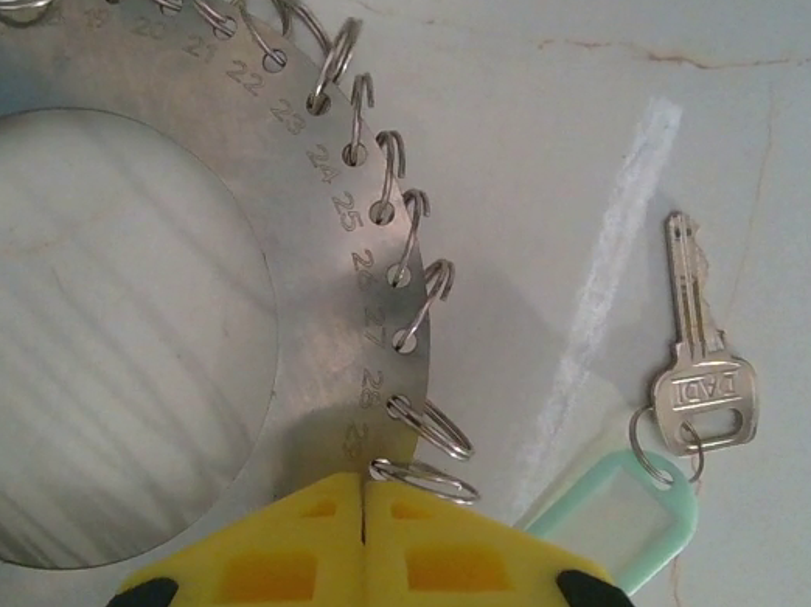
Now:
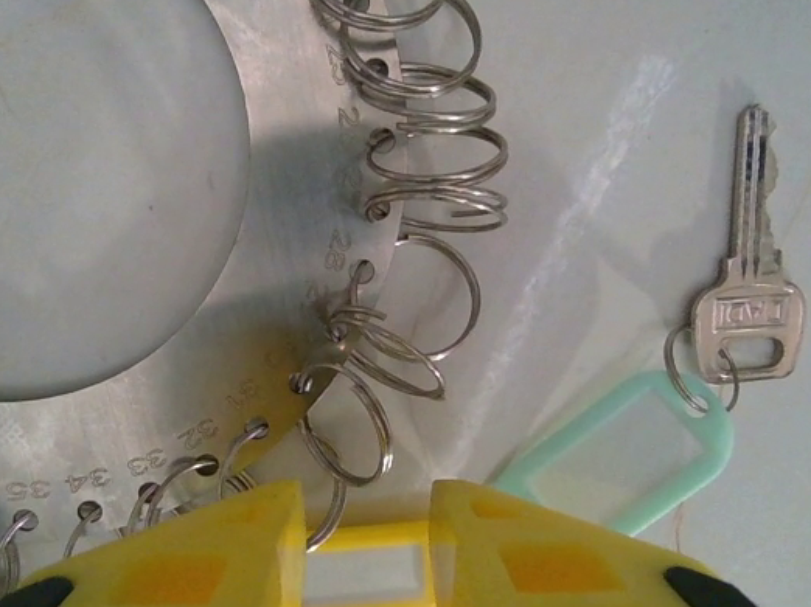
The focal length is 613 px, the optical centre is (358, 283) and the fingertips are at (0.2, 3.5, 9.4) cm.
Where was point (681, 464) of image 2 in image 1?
[656, 533]
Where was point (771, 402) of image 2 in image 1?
[739, 466]
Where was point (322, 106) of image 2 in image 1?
[337, 253]
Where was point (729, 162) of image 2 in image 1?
[663, 261]
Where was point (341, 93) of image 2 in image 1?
[352, 239]
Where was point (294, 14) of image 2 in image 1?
[301, 177]
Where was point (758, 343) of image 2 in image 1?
[721, 414]
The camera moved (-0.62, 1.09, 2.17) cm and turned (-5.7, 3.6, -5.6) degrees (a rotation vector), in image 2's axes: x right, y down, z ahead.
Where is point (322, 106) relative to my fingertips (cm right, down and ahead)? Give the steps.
Match in image 1: (337, 253)
Lens distortion: small
Without the rotation = (337, 253) rotated by (5.7, -3.6, 5.6) degrees = (304, 187)
Parallax in y = 187 - 106 = 81 px
Pixels from centre = 187 - 283 = -96 px
Depth = (focal length * move down - pixels from centre * move ahead) / parallax = (613 * 1.09 - (-96) * 2.17) / 81 = (668.17 - (-208.32)) / 81 = 876.49 / 81 = 10.8 cm
Right of the camera = (x - centre x) * depth / focal length = (322 - 358) * 10.8 / 613 = -0.6 cm
Down from the camera = (y - centre y) * depth / focal length = (106 - 283) * 10.8 / 613 = -3.1 cm
Offset = (right, down, depth) - fingertips = (-0.6, -3.1, 10.8) - (0.2, 3.5, 9.4) = (-0.8, -6.6, 1.4) cm
Is that point where the fingertips would close? no
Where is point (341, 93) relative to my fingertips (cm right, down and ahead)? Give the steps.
Match in image 1: (352, 239)
Lens distortion: small
Without the rotation = (352, 239) rotated by (5.7, -3.6, 5.6) degrees = (321, 175)
Parallax in y = 175 - 93 = 82 px
Pixels from centre = 175 - 283 = -108 px
Depth = (focal length * move down - pixels from centre * move ahead) / parallax = (613 * 1.09 - (-108) * 2.17) / 82 = (668.17 - (-234.36)) / 82 = 902.53 / 82 = 11.0 cm
Right of the camera = (x - centre x) * depth / focal length = (341 - 358) * 11.0 / 613 = -0.3 cm
Down from the camera = (y - centre y) * depth / focal length = (93 - 283) * 11.0 / 613 = -3.4 cm
Offset = (right, down, depth) - fingertips = (-0.3, -3.4, 11.0) - (0.2, 3.5, 9.4) = (-0.5, -6.9, 1.6) cm
Is that point where the fingertips would close? no
